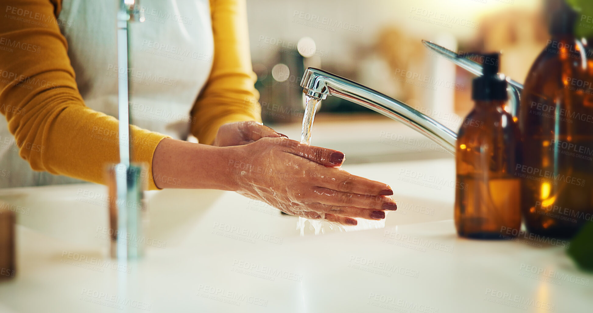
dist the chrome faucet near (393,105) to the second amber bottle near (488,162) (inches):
4.5
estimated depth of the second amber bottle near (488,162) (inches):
25.6
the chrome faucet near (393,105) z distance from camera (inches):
25.7
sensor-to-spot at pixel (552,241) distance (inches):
26.4
